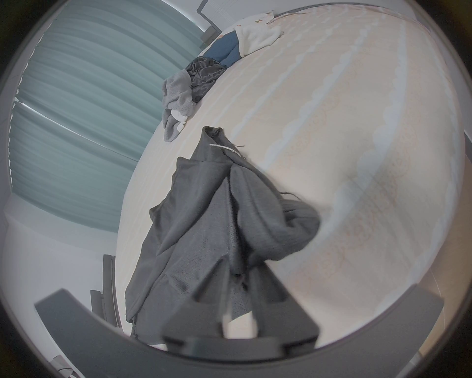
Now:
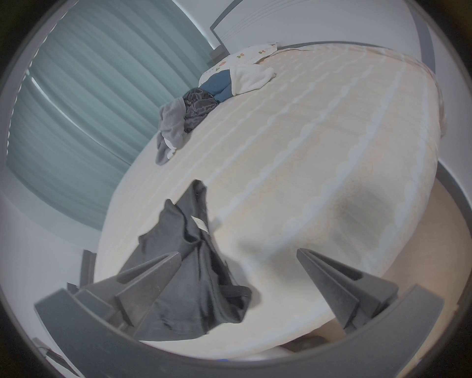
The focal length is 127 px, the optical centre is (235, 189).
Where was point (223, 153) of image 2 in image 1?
[252, 96]
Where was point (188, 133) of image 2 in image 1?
[198, 102]
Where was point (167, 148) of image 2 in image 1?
[176, 122]
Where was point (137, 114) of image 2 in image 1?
[137, 110]
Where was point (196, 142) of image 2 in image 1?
[210, 104]
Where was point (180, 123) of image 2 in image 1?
[187, 91]
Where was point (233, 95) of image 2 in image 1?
[241, 57]
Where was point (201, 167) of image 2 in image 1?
[226, 117]
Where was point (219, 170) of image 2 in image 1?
[252, 111]
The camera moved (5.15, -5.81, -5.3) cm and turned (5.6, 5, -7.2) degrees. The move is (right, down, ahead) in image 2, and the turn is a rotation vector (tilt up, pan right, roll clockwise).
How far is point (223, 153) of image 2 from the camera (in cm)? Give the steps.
In image 1: (252, 96)
Lens distortion: too large to triangulate
Estimated depth ≈ 24.6 cm
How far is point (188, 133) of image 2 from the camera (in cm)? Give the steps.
In image 1: (198, 102)
Lens distortion: too large to triangulate
Estimated depth ≈ 42.9 cm
